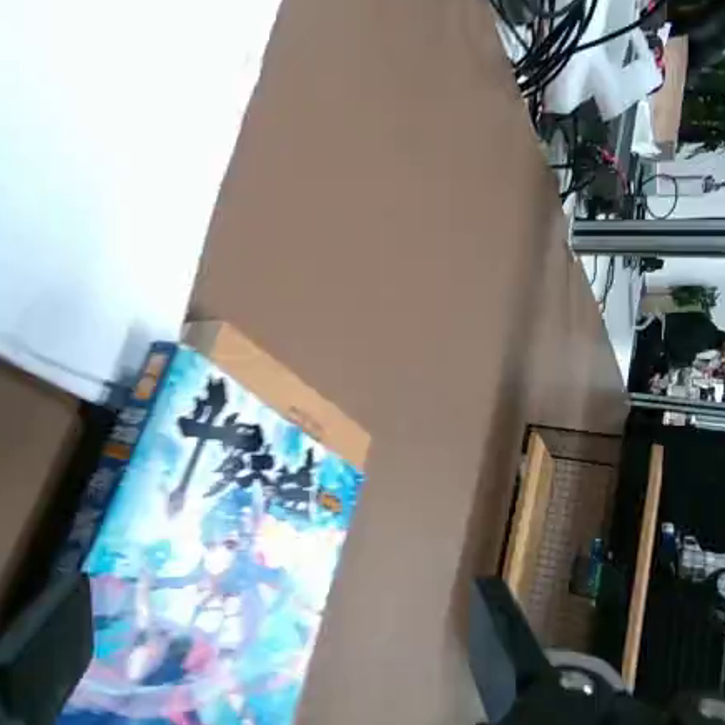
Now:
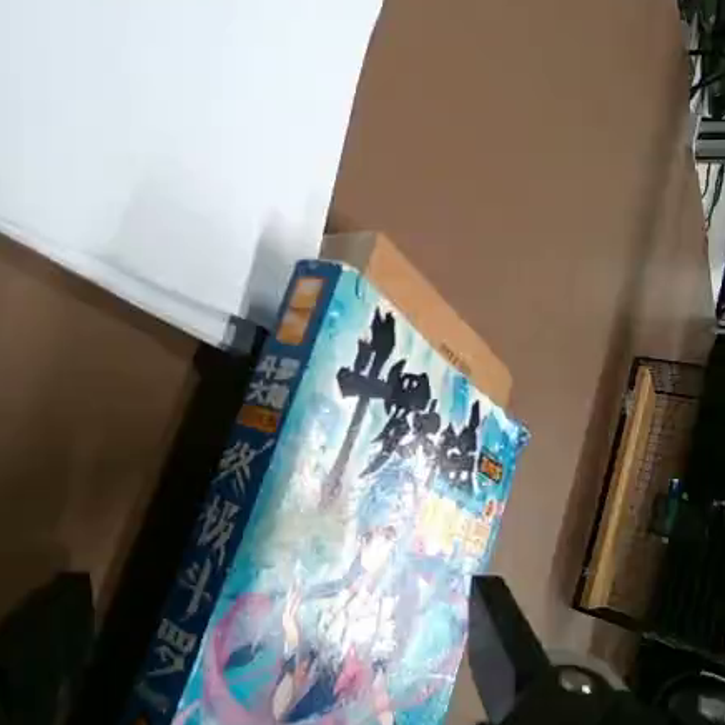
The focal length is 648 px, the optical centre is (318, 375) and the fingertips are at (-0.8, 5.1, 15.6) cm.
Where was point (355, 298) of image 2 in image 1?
[190, 367]
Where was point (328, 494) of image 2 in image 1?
[173, 508]
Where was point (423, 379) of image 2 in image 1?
[256, 428]
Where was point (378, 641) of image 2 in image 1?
[224, 632]
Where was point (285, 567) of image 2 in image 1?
[137, 559]
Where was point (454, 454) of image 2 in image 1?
[291, 488]
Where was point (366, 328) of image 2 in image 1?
[201, 388]
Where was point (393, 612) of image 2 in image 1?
[237, 610]
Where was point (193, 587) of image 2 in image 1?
[63, 570]
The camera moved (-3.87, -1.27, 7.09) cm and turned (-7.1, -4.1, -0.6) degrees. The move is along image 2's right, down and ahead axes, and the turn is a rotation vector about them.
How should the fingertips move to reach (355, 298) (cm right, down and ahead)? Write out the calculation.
Same point in image 1: (190, 367)
Lens distortion: small
Without the rotation = (190, 367) rotated by (7.1, 4.1, 0.6) degrees = (237, 286)
Disparity in x = 237 - 355 = -118 px
Pixels from centre = 237 - 318 = -81 px
Depth = (focal length * move right - pixels from centre * move ahead) / disparity = (648 * (-3.87) - (-81) * 7.09) / (-118) = (-2507.76 - (-574.29)) / (-118) = -1933.47 / (-118) = 16.4 cm
Right of the camera = (x - centre x) * depth / focal length = (355 - 318) * 16.4 / 648 = 0.9 cm
Down from the camera = (y - centre y) * depth / focal length = (298 - 375) * 16.4 / 648 = -1.9 cm
From the fingertips = (right, down, depth) - fingertips = (0.9, -1.9, 16.4) - (-0.8, 5.1, 15.6) = (1.7, -7.0, 0.8) cm
Is that point where the fingertips would close? no
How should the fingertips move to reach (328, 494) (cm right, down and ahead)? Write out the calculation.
Same point in image 1: (173, 508)
Lens distortion: small
Without the rotation = (173, 508) rotated by (7.1, 4.1, 0.6) degrees = (222, 424)
Disparity in x = 222 - 328 = -106 px
Pixels from centre = 222 - 318 = -96 px
Depth = (focal length * move right - pixels from centre * move ahead) / disparity = (648 * (-3.87) - (-96) * 7.09) / (-106) = (-2507.76 - (-680.64)) / (-106) = -1827.12 / (-106) = 17.2 cm
Right of the camera = (x - centre x) * depth / focal length = (328 - 318) * 17.2 / 648 = 0.3 cm
Down from the camera = (y - centre y) * depth / focal length = (494 - 375) * 17.2 / 648 = 3.2 cm
From the fingertips = (right, down, depth) - fingertips = (0.3, 3.2, 17.2) - (-0.8, 5.1, 15.6) = (1.1, -1.9, 1.6) cm
Is that point where the fingertips would close? no
